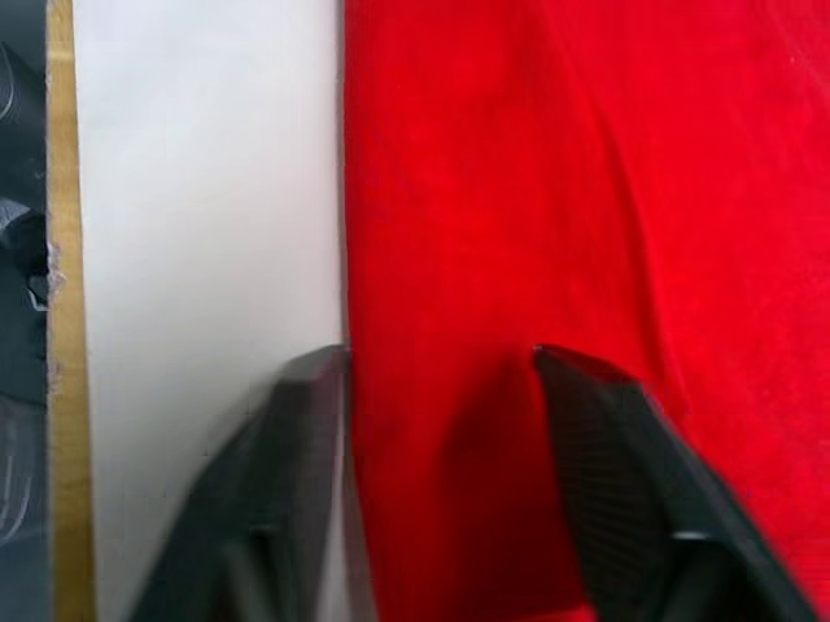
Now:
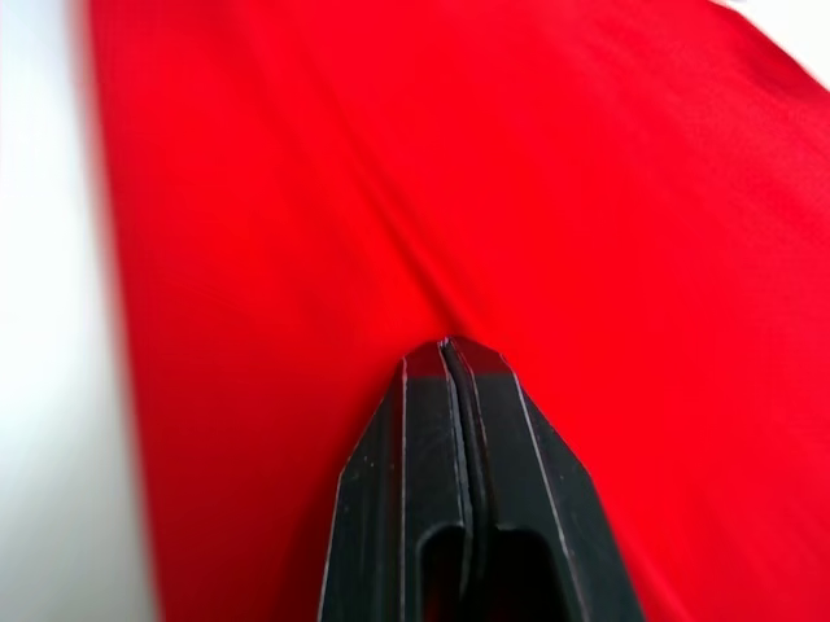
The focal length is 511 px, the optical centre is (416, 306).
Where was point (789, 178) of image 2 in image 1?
out of view
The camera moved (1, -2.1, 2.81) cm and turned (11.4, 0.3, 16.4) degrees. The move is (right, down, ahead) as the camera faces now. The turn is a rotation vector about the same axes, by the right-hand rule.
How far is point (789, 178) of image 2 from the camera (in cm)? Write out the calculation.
Match in image 1: out of view, so can't triangulate
Depth by eye: about 15.6 cm
